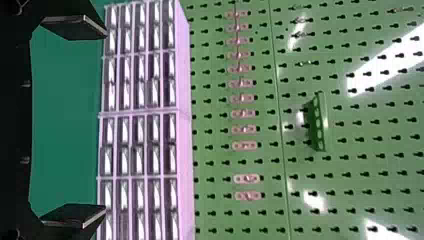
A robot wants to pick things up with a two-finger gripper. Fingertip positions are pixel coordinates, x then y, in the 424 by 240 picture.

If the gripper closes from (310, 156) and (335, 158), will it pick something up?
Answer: No

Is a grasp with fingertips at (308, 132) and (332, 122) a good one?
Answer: Yes

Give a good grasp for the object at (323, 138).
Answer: [[309, 127], [332, 124]]

